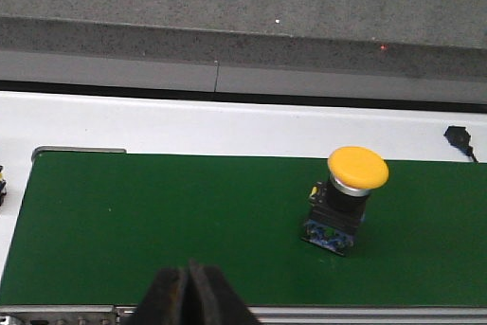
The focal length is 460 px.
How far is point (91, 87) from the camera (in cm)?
57.5
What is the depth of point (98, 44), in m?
0.528
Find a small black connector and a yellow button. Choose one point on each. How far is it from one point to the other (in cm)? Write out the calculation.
Small black connector: pixel (459, 137), depth ~ 55.3 cm
Yellow button: pixel (357, 166), depth ~ 31.2 cm
Gap across the image ~ 21.3 cm
Depth gap = 55.3 - 31.2 = 24.1 cm
Total distance = sqrt(gap across the image**2 + depth gap**2) = sqrt(21.3**2 + 24.1**2) = 32.2 cm
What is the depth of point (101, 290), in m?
0.309
